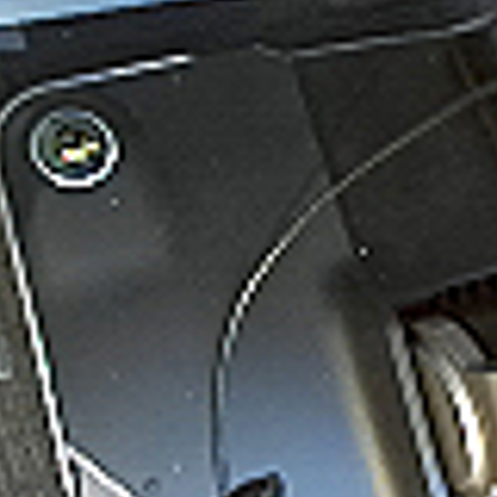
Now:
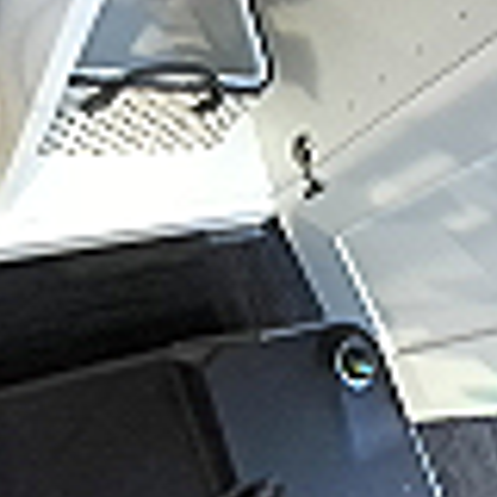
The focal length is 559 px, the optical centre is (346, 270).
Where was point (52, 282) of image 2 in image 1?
[314, 9]
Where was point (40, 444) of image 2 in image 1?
[340, 94]
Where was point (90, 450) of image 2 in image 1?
[383, 105]
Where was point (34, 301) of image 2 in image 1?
[300, 26]
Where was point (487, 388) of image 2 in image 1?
out of view
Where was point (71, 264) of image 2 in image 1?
out of view
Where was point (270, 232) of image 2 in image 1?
out of view
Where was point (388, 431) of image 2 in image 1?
out of view
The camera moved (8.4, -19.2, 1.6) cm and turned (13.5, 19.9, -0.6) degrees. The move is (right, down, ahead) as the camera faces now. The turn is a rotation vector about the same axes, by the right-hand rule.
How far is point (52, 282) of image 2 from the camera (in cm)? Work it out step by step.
In image 1: (314, 9)
Lens distortion: small
With the camera's turn undone = (314, 9) rotated by (-13.5, -19.9, 0.6) degrees = (119, 142)
Parallax in y = 142 - 282 = -140 px
Pixels from centre = 142 - 270 = -128 px
Depth = (focal length * move down - pixels from centre * move ahead) / parallax = (559 * (-19.2) - (-128) * 1.6) / (-140) = (-10732.8 - (-204.8)) / (-140) = -10528 / (-140) = 75.2 cm
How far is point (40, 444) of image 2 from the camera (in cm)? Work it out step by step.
In image 1: (340, 94)
Lens distortion: small
With the camera's turn undone = (340, 94) rotated by (-13.5, -19.9, 0.6) degrees = (142, 225)
Parallax in y = 225 - 444 = -219 px
Pixels from centre = 225 - 270 = -45 px
Depth = (focal length * move down - pixels from centre * move ahead) / parallax = (559 * (-19.2) - (-45) * 1.6) / (-219) = (-10732.8 - (-72)) / (-219) = -10660.8 / (-219) = 48.7 cm
